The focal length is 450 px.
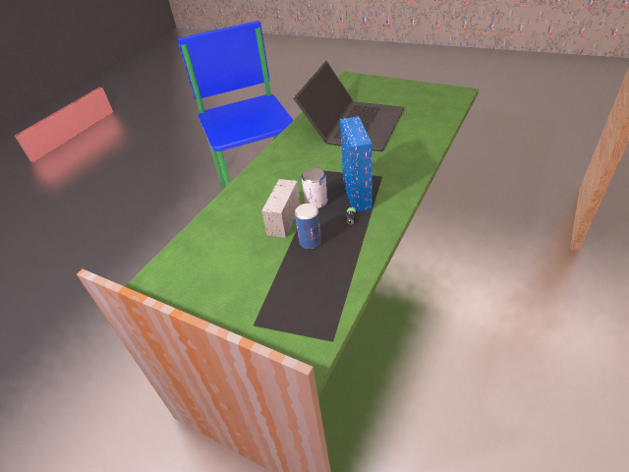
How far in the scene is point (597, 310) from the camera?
1836 mm

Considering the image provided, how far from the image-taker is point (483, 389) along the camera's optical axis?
5.356ft

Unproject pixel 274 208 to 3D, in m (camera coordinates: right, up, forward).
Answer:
(-0.114, 0.077, 1.277)

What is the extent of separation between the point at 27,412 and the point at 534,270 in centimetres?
219.1

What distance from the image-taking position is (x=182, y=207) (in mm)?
2574

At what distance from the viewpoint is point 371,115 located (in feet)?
5.869

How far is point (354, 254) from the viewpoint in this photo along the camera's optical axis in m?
1.256

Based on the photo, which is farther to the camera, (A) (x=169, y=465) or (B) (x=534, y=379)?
(B) (x=534, y=379)

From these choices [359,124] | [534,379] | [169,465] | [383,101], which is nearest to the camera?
[359,124]

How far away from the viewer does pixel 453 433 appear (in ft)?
5.021

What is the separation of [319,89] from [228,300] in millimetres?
952

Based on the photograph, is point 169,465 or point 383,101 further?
point 383,101

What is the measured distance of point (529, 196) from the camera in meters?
2.386

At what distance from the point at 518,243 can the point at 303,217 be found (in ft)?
4.544

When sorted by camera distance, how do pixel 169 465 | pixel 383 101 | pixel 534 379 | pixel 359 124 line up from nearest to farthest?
pixel 359 124, pixel 169 465, pixel 534 379, pixel 383 101

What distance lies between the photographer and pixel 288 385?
93.2 centimetres

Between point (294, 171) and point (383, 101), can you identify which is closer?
point (294, 171)

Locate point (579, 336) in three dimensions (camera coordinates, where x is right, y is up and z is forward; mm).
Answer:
(1044, -397, 1755)

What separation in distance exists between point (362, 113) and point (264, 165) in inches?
19.00

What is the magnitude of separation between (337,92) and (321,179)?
0.626m

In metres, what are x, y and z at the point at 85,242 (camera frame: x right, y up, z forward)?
(-1.245, -0.035, 2.427)

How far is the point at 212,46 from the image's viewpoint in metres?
2.232

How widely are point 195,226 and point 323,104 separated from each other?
0.706 metres
